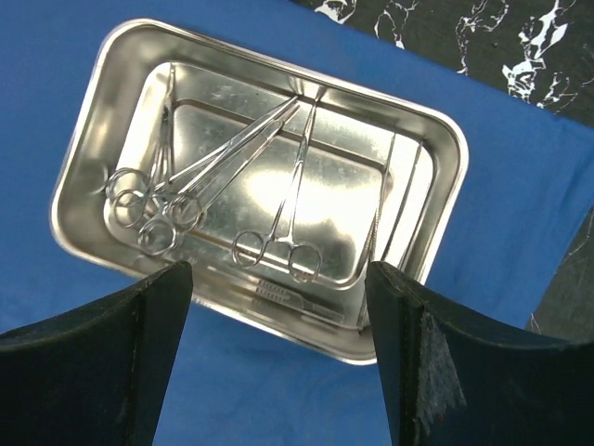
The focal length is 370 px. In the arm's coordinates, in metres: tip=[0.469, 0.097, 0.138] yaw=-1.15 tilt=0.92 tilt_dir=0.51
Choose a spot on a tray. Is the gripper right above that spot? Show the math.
Tray: pixel (386, 153)
Spot straight below the gripper: (301, 254)
Gap right in the picture: about 0.061 m
Gap up in the picture: about 0.071 m
Picture right, in the arm's axes = (cos(yaw), sin(yaw)) = (cos(-1.15), sin(-1.15)) = (0.408, -0.913)
Picture up, in the arm's axes = (-sin(yaw), cos(yaw)) = (0.913, 0.408)
Move = gap right * picture right + gap up * picture up = 0.061 * (0.408, -0.913) + 0.071 * (0.913, 0.408) = (0.090, -0.027) m
Goal = tip + move = (0.469, 0.097) + (0.090, -0.027) = (0.559, 0.070) m
Length of the move = sqrt(0.090^2 + (-0.027)^2) = 0.094 m
Lined up (within 0.02 m)? 0.094 >= 0.02, so no
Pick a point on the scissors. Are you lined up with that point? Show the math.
Scissors: pixel (269, 237)
Spot straight below the gripper: (301, 254)
Gap right in the picture: about -0.022 m
Gap up in the picture: about 0.012 m
Picture right, in the arm's axes = (cos(yaw), sin(yaw)) = (cos(-1.15), sin(-1.15)) = (0.408, -0.913)
Picture up, in the arm's axes = (-sin(yaw), cos(yaw)) = (0.913, 0.408)
Move = gap right * picture right + gap up * picture up = -0.022 * (0.408, -0.913) + 0.012 * (0.913, 0.408) = (0.002, 0.025) m
Goal = tip + move = (0.469, 0.097) + (0.002, 0.025) = (0.471, 0.122) m
Length of the move = sqrt(0.002^2 + 0.025^2) = 0.025 m
Lined up (within 0.02 m)? 0.025 >= 0.02, so no
